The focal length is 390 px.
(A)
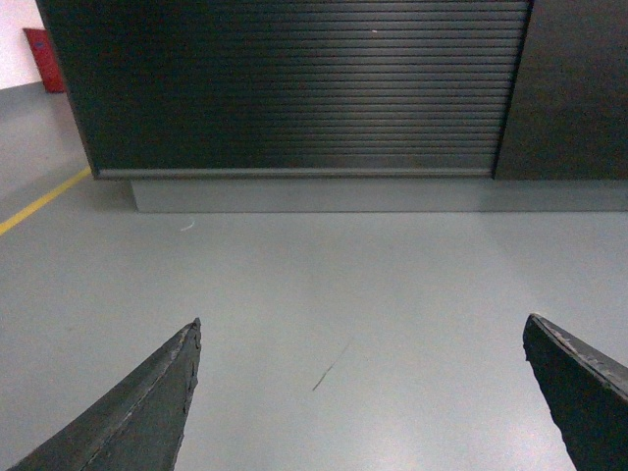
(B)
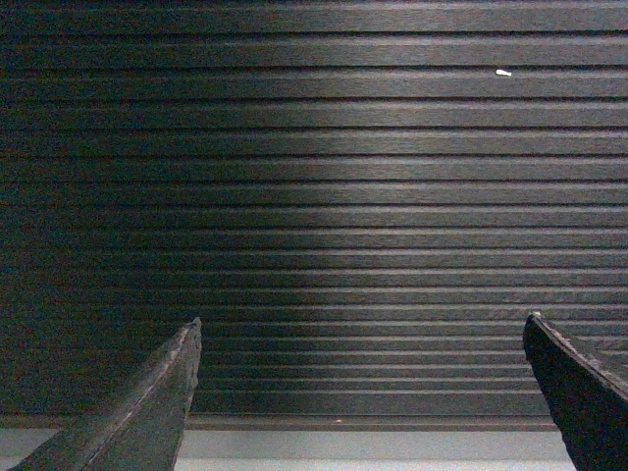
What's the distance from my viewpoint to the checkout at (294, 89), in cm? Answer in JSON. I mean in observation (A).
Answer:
{"result_cm": 117}
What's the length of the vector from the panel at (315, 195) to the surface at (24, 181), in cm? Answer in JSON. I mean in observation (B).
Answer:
{"result_cm": 25}
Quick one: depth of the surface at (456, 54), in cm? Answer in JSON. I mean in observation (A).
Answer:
{"result_cm": 111}
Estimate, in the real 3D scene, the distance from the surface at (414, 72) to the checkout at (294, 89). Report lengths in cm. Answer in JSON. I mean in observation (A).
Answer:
{"result_cm": 35}
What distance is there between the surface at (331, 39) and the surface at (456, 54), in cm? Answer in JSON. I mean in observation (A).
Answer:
{"result_cm": 36}
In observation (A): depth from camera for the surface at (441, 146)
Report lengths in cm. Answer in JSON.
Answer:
{"result_cm": 124}
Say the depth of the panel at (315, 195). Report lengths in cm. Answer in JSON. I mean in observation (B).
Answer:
{"result_cm": 34}
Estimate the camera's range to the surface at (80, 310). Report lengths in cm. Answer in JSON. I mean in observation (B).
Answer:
{"result_cm": 40}
